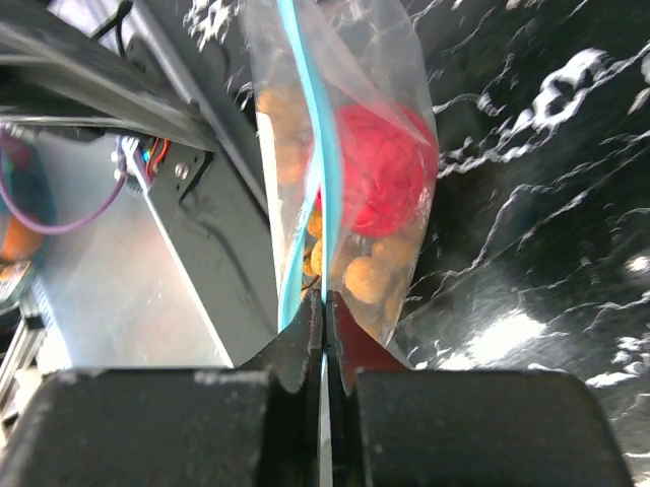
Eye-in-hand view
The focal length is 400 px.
Input: I want to know how far pixel [407, 307] is from the camera.
Output: 27.9cm
Input: In this picture, how far from the camera is pixel [624, 350]?
Output: 20.8cm
Input: whether pixel [98, 256] is farther from the viewer than pixel [558, 319]
Output: Yes
Input: What's the as-the-crow-flies distance from pixel [407, 307] to pixel [98, 256]?
Output: 45.4cm
Input: What depth would a depth sensor at the camera report for pixel [546, 245]?
Output: 22.7cm
Input: Judge whether pixel [504, 341] lies more than 50cm away from the camera.
Output: No
Input: If I'm looking through this camera, how far away is pixel [188, 246]?
Output: 41.5cm
